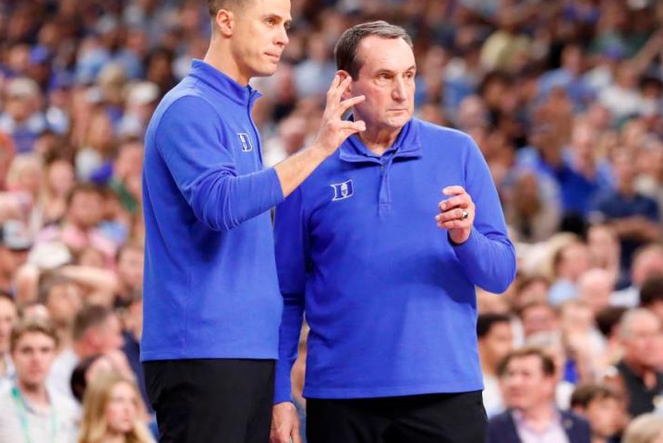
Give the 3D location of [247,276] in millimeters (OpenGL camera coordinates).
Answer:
(-192, -126, -7799)

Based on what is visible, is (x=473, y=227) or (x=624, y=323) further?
(x=624, y=323)

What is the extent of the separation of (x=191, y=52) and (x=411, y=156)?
907 inches

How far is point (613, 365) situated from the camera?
17.8m

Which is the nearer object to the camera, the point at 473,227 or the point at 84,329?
the point at 473,227

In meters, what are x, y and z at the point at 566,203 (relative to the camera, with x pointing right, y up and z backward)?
(1.83, 0.14, -26.42)

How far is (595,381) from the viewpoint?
17.0 metres

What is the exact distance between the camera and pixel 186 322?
7664mm

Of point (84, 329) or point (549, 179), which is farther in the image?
point (549, 179)

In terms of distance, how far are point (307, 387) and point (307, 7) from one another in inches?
1004

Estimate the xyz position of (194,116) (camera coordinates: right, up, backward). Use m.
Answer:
(-0.31, 0.24, -7.79)

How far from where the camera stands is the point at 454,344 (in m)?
8.16

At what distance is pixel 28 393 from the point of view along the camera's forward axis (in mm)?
14193

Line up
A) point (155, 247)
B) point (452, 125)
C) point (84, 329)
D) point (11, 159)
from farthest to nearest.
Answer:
1. point (452, 125)
2. point (11, 159)
3. point (84, 329)
4. point (155, 247)

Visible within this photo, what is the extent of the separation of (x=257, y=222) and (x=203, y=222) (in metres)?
0.31

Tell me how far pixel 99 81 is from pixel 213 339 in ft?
72.8

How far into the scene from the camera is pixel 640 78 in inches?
1229

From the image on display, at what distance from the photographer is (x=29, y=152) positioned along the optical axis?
2518cm

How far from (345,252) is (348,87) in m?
0.42

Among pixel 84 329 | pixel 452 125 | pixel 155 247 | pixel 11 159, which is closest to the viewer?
pixel 155 247

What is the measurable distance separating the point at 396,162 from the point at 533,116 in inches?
825

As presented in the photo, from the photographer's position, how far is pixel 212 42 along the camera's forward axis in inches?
322

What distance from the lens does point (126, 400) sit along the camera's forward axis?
44.7 ft
